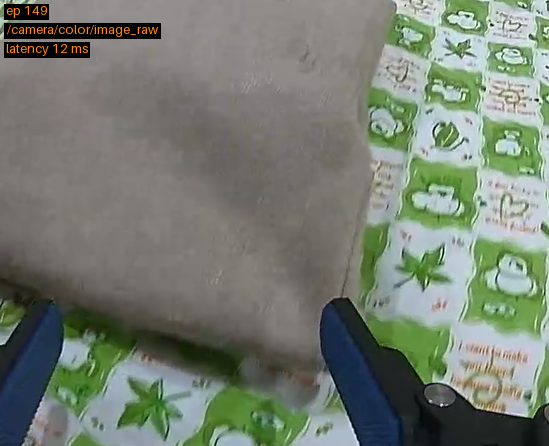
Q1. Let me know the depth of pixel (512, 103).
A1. 24.9cm

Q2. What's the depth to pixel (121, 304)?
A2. 16.2cm

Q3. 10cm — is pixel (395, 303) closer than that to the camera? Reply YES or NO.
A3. NO

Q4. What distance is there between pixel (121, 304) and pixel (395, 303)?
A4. 11.2cm

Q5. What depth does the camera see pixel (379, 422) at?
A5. 8.1cm

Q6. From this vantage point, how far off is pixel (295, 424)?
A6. 16.2cm

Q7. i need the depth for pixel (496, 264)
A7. 18.3cm

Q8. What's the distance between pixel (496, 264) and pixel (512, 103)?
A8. 12.5cm

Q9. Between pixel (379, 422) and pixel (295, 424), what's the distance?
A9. 9.0cm

